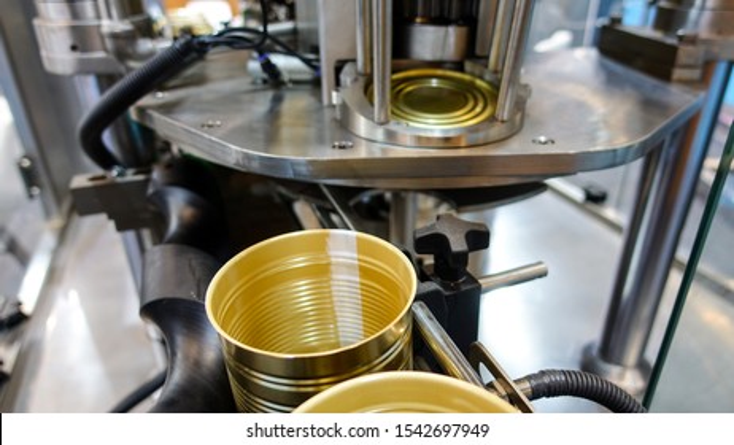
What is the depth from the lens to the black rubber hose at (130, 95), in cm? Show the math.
Edge pixels: (191, 36), (92, 162)
Actual size across the view: about 17.6 cm
Size in pixels = sqrt((191 - 92)^2 + (162 - 36)^2) = 160 px
Focal length: about 520 px
Depth = focal length * actual size / size in pixels = 520 * 17.6 / 160 = 57.2 cm
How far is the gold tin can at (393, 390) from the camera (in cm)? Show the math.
Edge pixels: (295, 410), (519, 410)
Actual size across the view: about 11.1 cm
Size in pixels = 519 - 295 = 224 px
Depth = focal length * actual size / size in pixels = 520 * 11.1 / 224 = 25.8 cm
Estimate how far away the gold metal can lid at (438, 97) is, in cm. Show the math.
Edge pixels: (390, 97), (497, 97)
Actual size across the view: about 10.9 cm
Size in pixels = 497 - 390 = 107 px
Depth = focal length * actual size / size in pixels = 520 * 10.9 / 107 = 53.0 cm
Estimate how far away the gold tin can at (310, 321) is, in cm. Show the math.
Edge pixels: (206, 313), (412, 313)
Actual size across the view: about 13.7 cm
Size in pixels = 412 - 206 = 206 px
Depth = focal length * actual size / size in pixels = 520 * 13.7 / 206 = 34.6 cm
